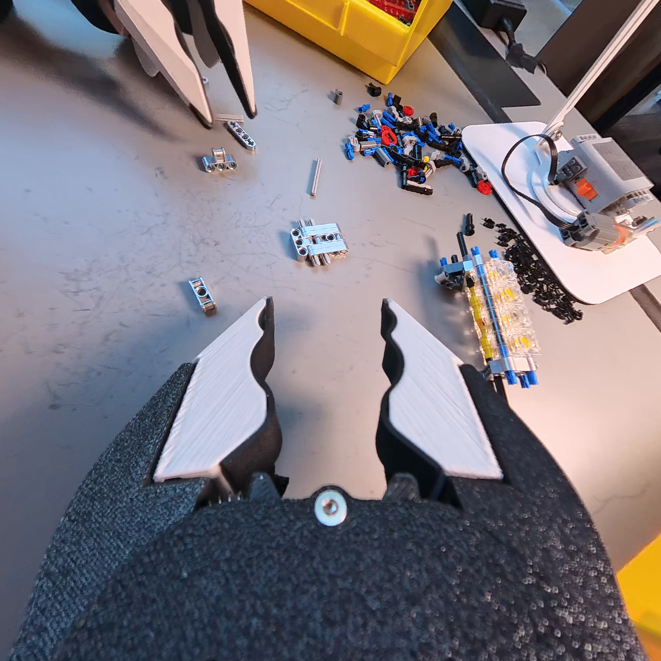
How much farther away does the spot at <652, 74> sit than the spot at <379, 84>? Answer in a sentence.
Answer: The gap is 91.2 centimetres.
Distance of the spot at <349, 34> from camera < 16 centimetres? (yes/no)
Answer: No
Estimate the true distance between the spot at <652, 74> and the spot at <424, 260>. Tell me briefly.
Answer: 197.0 centimetres
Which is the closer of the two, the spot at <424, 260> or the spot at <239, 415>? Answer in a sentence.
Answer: The spot at <239, 415> is nearer.
